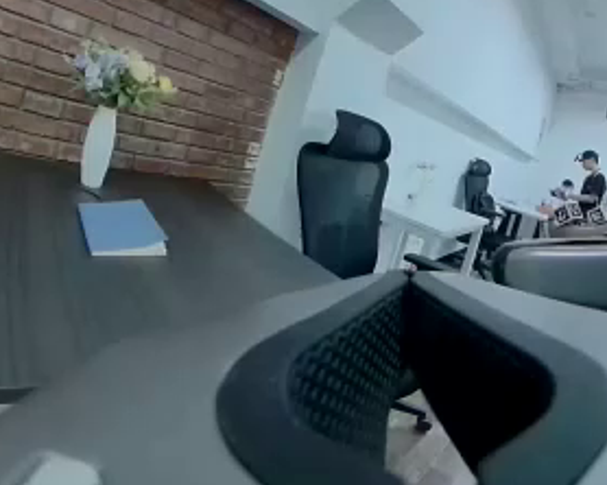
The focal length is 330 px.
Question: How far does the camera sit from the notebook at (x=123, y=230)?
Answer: 713 mm

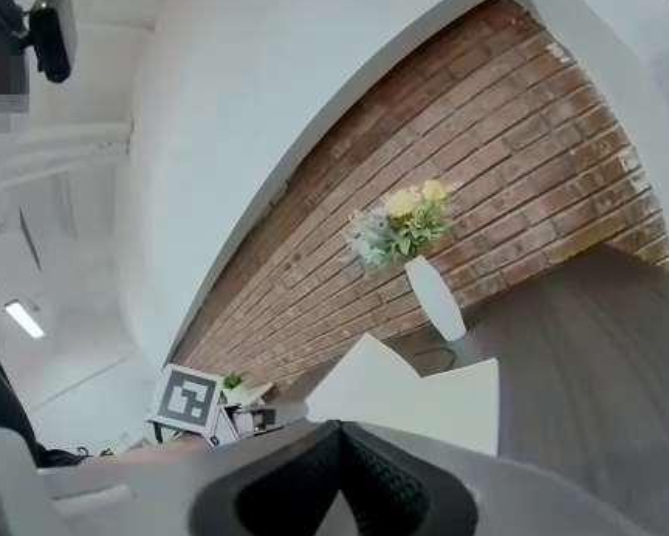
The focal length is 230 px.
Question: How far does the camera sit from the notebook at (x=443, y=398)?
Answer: 312 mm

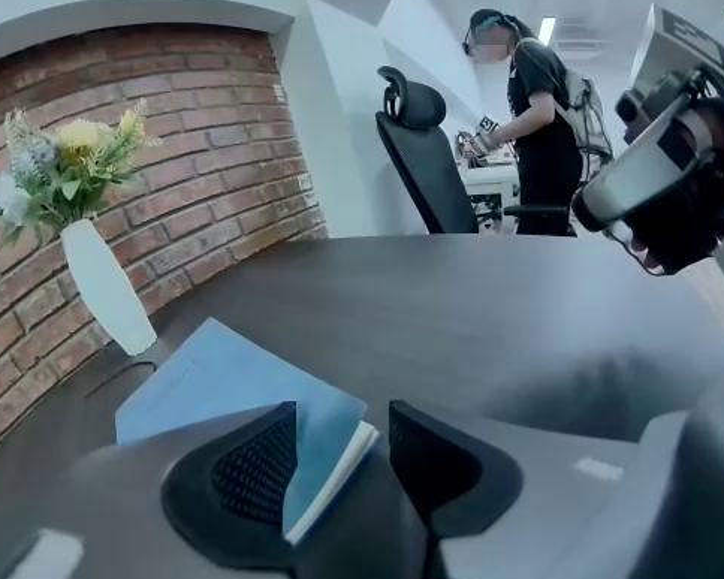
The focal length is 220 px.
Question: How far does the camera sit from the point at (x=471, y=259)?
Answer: 275 mm

